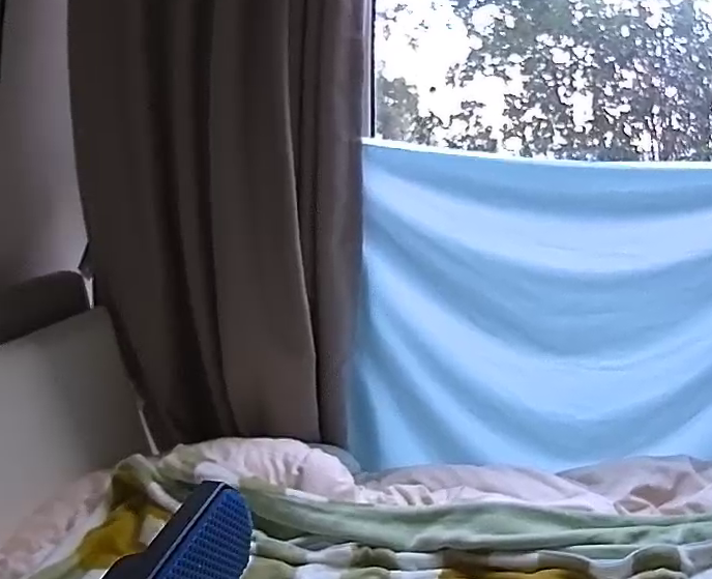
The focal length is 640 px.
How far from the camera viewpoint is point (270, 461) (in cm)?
96.4

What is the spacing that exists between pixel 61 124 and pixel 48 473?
813 mm

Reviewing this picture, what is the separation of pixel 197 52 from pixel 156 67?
107mm

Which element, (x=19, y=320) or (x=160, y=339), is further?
(x=160, y=339)

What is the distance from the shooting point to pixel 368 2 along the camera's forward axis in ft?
3.87

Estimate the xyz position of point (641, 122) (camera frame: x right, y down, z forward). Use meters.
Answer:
(0.545, -0.337, 1.133)

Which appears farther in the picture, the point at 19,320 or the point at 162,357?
the point at 162,357

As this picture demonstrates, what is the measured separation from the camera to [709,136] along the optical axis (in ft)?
3.57

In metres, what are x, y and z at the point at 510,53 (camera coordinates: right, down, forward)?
(0.293, -0.480, 1.200)

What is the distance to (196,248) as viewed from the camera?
1.18 m

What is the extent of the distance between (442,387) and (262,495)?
1.538 feet

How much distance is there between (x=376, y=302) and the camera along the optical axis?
1.23 metres

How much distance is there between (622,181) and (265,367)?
0.74m

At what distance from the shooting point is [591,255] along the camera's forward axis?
1.14 m

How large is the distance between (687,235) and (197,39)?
1045 mm

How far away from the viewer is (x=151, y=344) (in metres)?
1.21

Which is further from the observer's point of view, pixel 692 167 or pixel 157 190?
pixel 157 190

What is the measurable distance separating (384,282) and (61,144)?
2.729ft

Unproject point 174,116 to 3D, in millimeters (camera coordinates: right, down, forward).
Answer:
(-376, -338, 1213)

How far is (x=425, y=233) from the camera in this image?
1.21 metres

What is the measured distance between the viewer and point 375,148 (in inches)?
48.08
